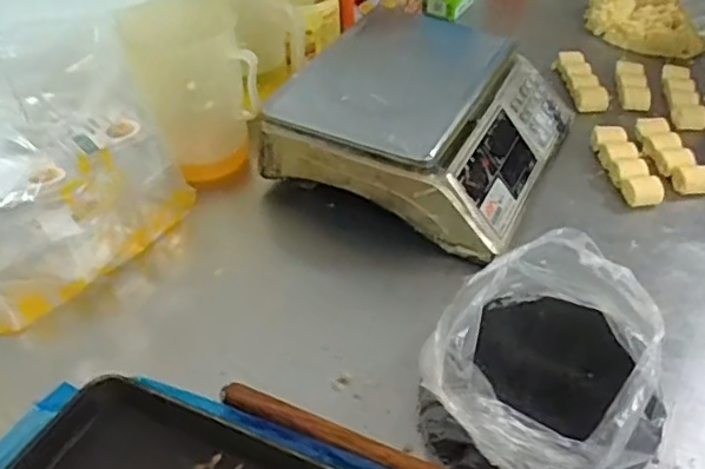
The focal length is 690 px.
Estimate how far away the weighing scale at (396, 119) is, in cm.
92.2
